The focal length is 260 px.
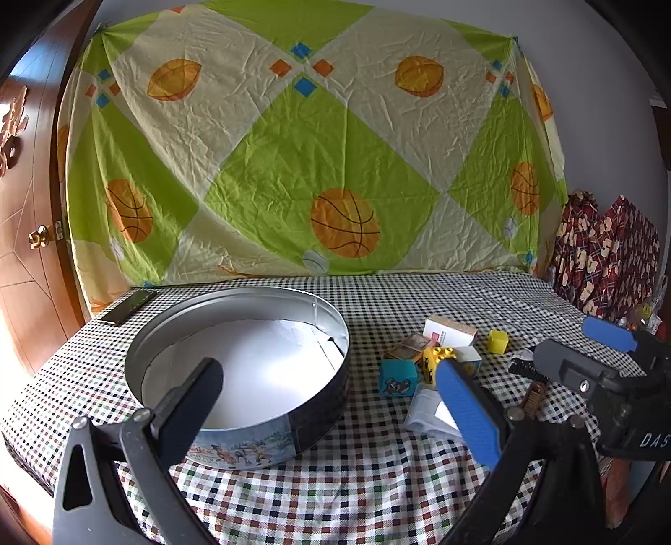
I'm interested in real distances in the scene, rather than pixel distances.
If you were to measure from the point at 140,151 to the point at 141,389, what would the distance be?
0.519m

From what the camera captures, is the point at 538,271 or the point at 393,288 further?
the point at 538,271

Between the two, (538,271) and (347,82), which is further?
(538,271)

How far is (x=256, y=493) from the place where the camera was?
15.6 cm

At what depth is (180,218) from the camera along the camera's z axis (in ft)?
1.641

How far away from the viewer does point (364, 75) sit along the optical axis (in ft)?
1.364

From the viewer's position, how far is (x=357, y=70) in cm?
40.9

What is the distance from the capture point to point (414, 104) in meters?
0.452

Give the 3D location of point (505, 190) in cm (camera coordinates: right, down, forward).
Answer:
(49.0, -26.7, 54.9)

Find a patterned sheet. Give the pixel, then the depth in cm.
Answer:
(319, 159), 48.3 cm

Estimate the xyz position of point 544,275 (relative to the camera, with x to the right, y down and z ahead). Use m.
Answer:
(0.768, -0.040, 0.672)

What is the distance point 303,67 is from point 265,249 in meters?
0.426

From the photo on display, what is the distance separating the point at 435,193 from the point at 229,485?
2.101 feet

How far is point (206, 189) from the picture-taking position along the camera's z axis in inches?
18.95

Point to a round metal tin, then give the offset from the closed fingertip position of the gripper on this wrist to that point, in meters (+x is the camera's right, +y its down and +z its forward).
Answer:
(327, 331), offset (0.000, 0.029, 0.229)

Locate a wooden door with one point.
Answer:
(25, 235)

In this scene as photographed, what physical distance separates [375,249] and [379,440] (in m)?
0.440

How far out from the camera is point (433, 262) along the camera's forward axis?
0.617 m

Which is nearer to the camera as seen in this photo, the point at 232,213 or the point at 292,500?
the point at 292,500

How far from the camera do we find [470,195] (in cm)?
54.8

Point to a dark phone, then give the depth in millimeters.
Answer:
[128,306], 445 millimeters
